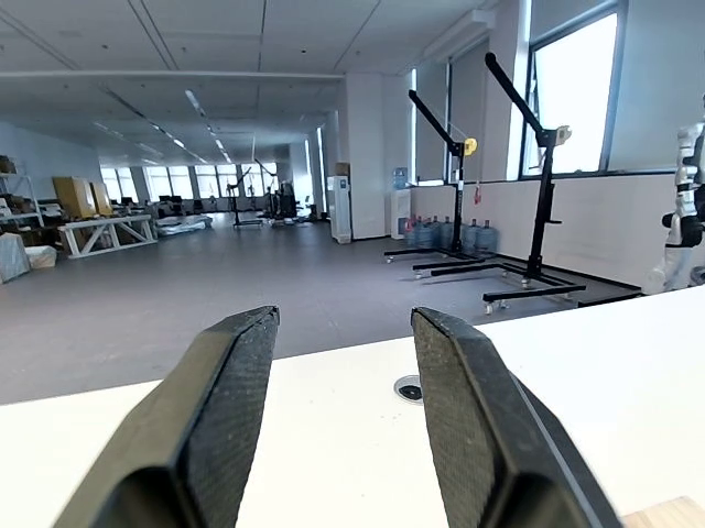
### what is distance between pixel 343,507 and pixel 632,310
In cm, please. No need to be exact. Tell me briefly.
Between pixel 343,507 and pixel 632,310, the distance is 51 cm.

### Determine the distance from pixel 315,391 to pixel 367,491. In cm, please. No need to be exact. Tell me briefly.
Pixel 367,491 lies at a distance from pixel 315,391 of about 13 cm.

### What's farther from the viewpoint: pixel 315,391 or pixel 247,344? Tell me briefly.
As for pixel 315,391 and pixel 247,344, the farther away is pixel 315,391.

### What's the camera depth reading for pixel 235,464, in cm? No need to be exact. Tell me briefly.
Relative to the camera, pixel 235,464 sits at a depth of 7 cm.

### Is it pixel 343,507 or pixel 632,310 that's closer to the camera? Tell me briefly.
From the camera's viewpoint, the closer of pixel 343,507 and pixel 632,310 is pixel 343,507.

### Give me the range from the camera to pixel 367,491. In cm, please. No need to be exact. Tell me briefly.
Pixel 367,491 is at a depth of 24 cm.

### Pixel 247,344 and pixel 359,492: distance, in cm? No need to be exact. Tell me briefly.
distance from pixel 247,344 to pixel 359,492 is roughly 21 cm

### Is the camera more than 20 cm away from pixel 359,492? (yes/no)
yes

